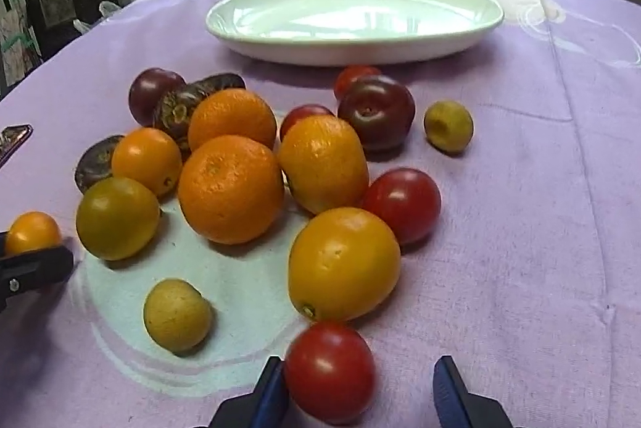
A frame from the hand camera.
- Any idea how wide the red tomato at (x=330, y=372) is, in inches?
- around 1 in
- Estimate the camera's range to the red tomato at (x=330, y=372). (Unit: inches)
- around 4 in
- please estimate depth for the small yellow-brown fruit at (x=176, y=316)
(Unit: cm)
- around 12 cm
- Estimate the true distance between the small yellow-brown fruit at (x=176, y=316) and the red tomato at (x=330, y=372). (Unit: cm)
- around 6 cm
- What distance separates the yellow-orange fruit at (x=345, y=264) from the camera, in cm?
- around 11 cm
